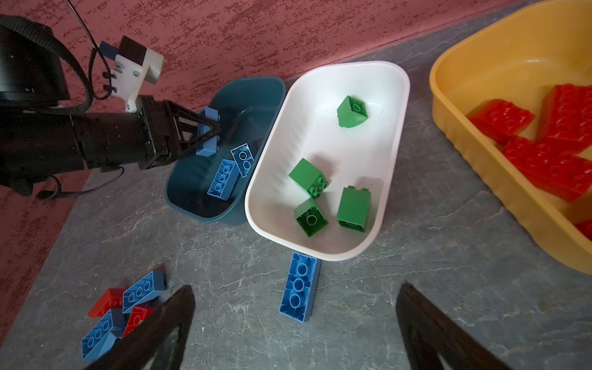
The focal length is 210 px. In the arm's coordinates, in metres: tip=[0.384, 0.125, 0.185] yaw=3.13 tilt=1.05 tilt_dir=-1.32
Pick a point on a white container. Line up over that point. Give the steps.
White container: at (320, 128)
Spot straight below the gripper: (354, 302)
Error right in the picture ≈ -0.017 m
Error up in the picture ≈ 0.236 m
Picture right, in the arm's axes = (cos(yaw), sin(yaw)) = (cos(3.13), sin(3.13)) = (-1.000, 0.012)
Picture up, in the arm's axes = (-sin(yaw), cos(yaw)) = (-0.012, -1.000)
Move = error right × picture right + error up × picture up = -0.017 × (-1.000, 0.012) + 0.236 × (-0.012, -1.000) = (0.014, -0.236) m
Target = tip + move = (0.384, 0.125) + (0.014, -0.236) = (0.398, -0.111) m
Length of the move = √(0.014² + (-0.236)²) = 0.236 m
Lined up to begin with (within 0.02 m)? 0.236 ≥ 0.02, so no
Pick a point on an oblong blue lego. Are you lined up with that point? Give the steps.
Oblong blue lego: at (209, 113)
Spot straight below the gripper: (354, 302)
Error right in the picture ≈ -0.165 m
Error up in the picture ≈ 0.241 m
Picture right, in the arm's axes = (cos(yaw), sin(yaw)) = (cos(3.13), sin(3.13)) = (-1.000, 0.012)
Picture up, in the arm's axes = (-sin(yaw), cos(yaw)) = (-0.012, -1.000)
Move = error right × picture right + error up × picture up = -0.165 × (-1.000, 0.012) + 0.241 × (-0.012, -1.000) = (0.162, -0.243) m
Target = tip + move = (0.384, 0.125) + (0.162, -0.243) = (0.546, -0.118) m
Length of the move = √(0.162² + (-0.243)²) = 0.292 m
Lined up (within 0.02 m)? 0.292 ≥ 0.02, so no
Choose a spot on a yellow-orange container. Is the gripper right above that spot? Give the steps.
Yellow-orange container: at (496, 64)
Spot straight below the gripper: (354, 302)
Error right in the picture ≈ 0.216 m
Error up in the picture ≈ 0.241 m
Picture right, in the arm's axes = (cos(yaw), sin(yaw)) = (cos(3.13), sin(3.13)) = (-1.000, 0.012)
Picture up, in the arm's axes = (-sin(yaw), cos(yaw)) = (-0.012, -1.000)
Move = error right × picture right + error up × picture up = 0.216 × (-1.000, 0.012) + 0.241 × (-0.012, -1.000) = (-0.219, -0.238) m
Target = tip + move = (0.384, 0.125) + (-0.219, -0.238) = (0.165, -0.113) m
Length of the move = √((-0.219)² + (-0.238)²) = 0.323 m
Lined up (within 0.02 m)? 0.323 ≥ 0.02, so no
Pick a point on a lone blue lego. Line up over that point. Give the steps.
Lone blue lego: at (298, 285)
Spot straight below the gripper: (354, 302)
Error right in the picture ≈ -0.058 m
Error up in the picture ≈ 0.017 m
Picture right, in the arm's axes = (cos(yaw), sin(yaw)) = (cos(3.13), sin(3.13)) = (-1.000, 0.012)
Picture up, in the arm's axes = (-sin(yaw), cos(yaw)) = (-0.012, -1.000)
Move = error right × picture right + error up × picture up = -0.058 × (-1.000, 0.012) + 0.017 × (-0.012, -1.000) = (0.058, -0.018) m
Target = tip + move = (0.384, 0.125) + (0.058, -0.018) = (0.442, 0.107) m
Length of the move = √(0.058² + (-0.018)²) = 0.061 m
Lined up to begin with (within 0.02 m)? 0.061 ≥ 0.02, so no
